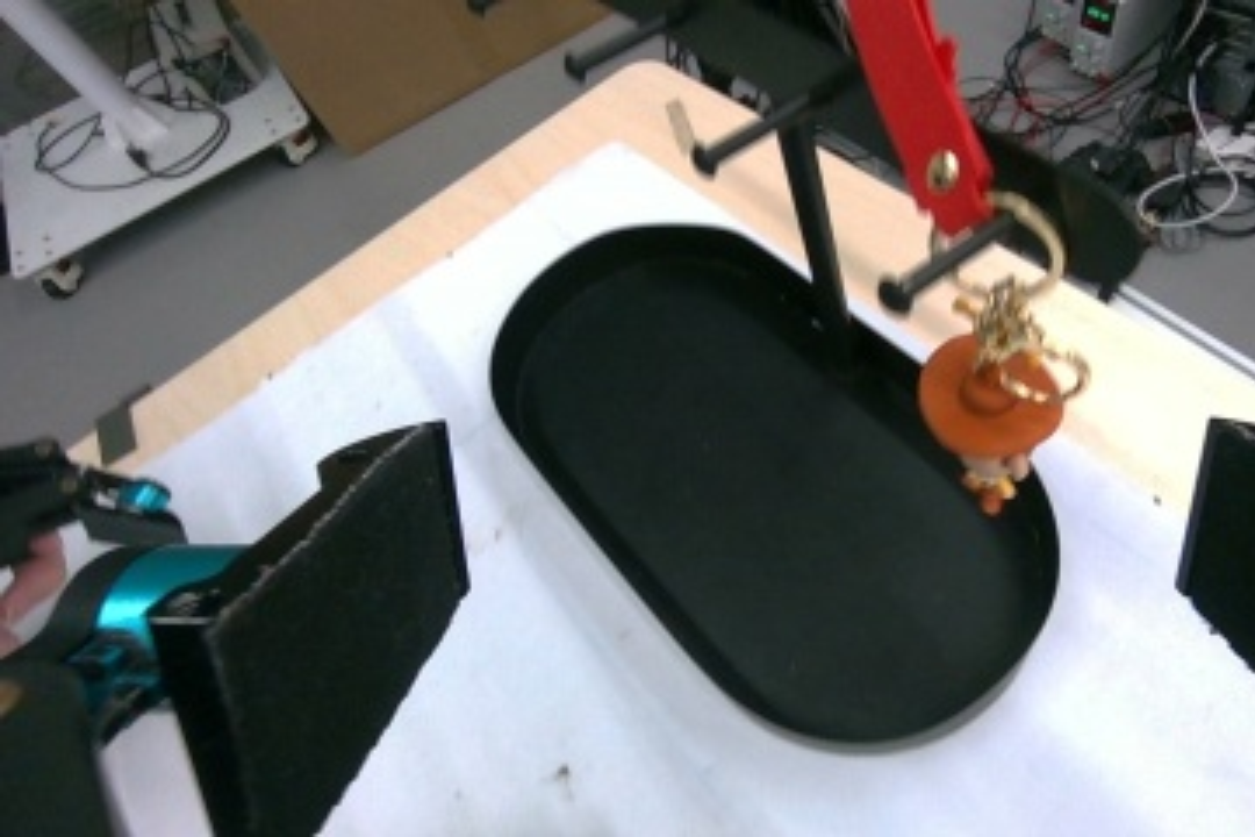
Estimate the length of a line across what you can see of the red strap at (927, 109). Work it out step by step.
Real span ≈ 1.7 cm
Edges: (886, 124), (959, 99)
Span in pixels = √((959 - 886)² + (124 - 99)²) = 77 px
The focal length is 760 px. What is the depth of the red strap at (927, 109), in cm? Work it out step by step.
Distance from the camera = focal length × real span / span in pixels = 760 × 1.7 / 77 = 16.8 cm
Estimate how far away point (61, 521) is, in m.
0.305
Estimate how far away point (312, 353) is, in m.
0.448
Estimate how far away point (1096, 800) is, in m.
0.255
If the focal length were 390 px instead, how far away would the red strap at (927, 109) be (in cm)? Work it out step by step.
Distance from the camera = focal length × real span / span in pixels = 390 × 1.7 / 77 = 8.6 cm
